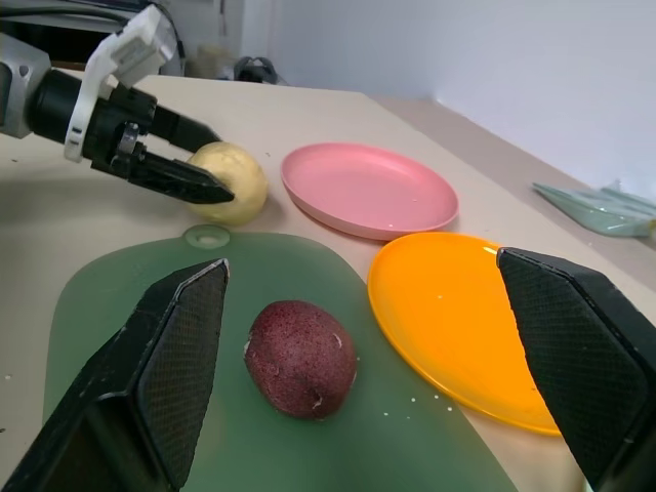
- What distance separates pixel (535, 373) from the camera? [millimetres] Format: JSON
- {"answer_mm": 85}
- What distance separates pixel (52, 127) from the camera? [millimetres] Format: JSON
- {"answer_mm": 270}
- What distance separates pixel (353, 359) from the camera? [millimetres] Format: JSON
- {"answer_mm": 206}
- What distance separates pixel (104, 216) from the camera? [millimetres] Format: JSON
- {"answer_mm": 324}
- What distance separates pixel (441, 296) from the camera? [millimetres] Format: JSON
- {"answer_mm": 319}
- What distance separates pixel (332, 342) from the camera? [millimetres] Format: JSON
- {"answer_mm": 195}
- In this picture, how far from the camera is pixel (63, 96)? [millimetres] Format: JSON
- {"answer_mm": 265}
- Now find how far pixel (52, 127) is from pixel (104, 216). [millimetres] Format: JSON
- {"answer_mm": 79}
